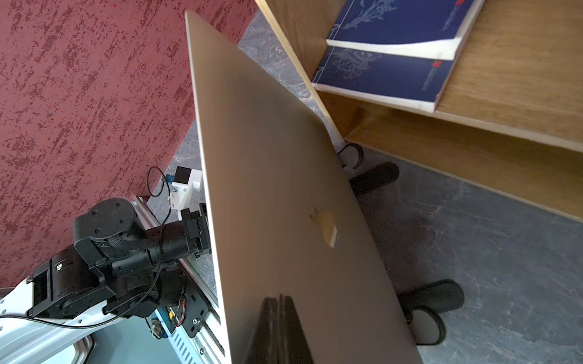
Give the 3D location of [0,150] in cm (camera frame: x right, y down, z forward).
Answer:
(-58.5, -5.8, 43.3)

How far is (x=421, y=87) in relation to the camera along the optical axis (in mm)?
220

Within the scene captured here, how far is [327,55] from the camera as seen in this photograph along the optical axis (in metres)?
0.282

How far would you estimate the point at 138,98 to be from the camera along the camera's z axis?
1.905ft

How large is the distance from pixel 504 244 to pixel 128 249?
49.0 cm

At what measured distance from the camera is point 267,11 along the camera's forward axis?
203 mm

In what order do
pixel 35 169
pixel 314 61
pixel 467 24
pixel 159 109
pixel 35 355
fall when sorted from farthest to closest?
pixel 159 109 → pixel 35 169 → pixel 35 355 → pixel 314 61 → pixel 467 24

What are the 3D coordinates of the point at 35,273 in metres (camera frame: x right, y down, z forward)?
(-0.355, 0.119, 0.306)

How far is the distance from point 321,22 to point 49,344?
556 millimetres

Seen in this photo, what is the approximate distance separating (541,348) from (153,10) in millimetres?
846

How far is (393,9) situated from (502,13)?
0.089 meters

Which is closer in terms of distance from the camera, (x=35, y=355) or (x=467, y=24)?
(x=467, y=24)

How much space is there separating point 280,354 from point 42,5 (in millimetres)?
665

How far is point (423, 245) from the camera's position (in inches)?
14.01

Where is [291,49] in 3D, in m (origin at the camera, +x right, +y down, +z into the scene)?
(-0.001, -0.128, 0.244)

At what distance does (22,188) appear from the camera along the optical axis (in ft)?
1.579

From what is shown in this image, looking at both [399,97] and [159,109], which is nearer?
[399,97]

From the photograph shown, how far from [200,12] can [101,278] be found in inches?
24.32

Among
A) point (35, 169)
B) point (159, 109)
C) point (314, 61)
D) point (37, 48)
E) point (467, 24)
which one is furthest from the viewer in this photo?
point (159, 109)

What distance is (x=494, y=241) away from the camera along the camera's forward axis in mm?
325

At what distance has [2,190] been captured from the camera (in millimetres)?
459

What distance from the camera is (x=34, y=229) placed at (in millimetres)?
530
